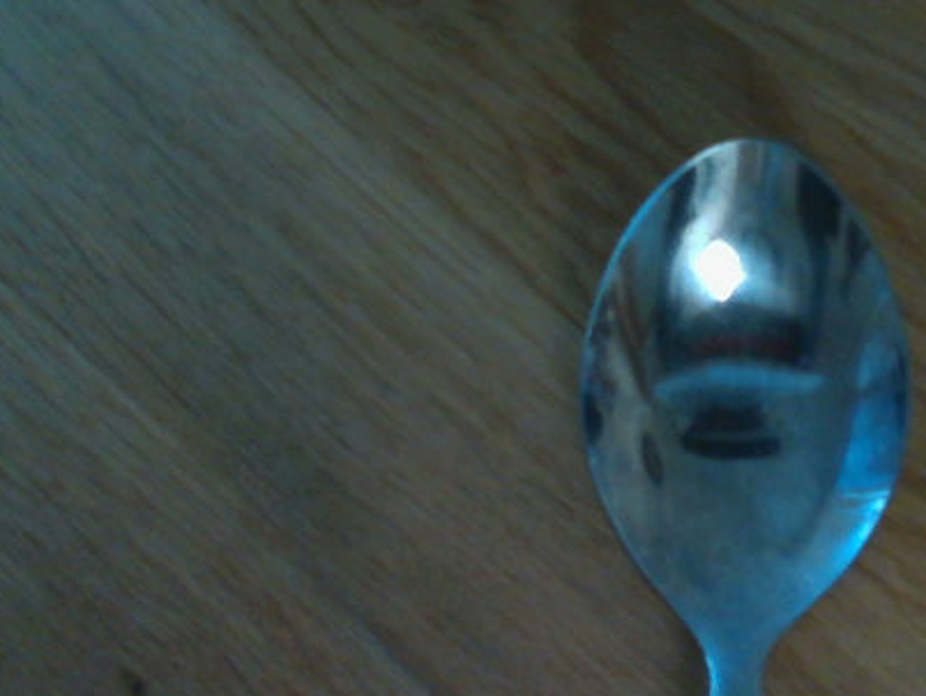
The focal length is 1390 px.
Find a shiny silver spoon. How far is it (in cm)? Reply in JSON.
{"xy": [745, 386], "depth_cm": 17.7}
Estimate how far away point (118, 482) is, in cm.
19.8
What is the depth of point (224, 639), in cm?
19.0
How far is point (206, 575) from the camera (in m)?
0.19
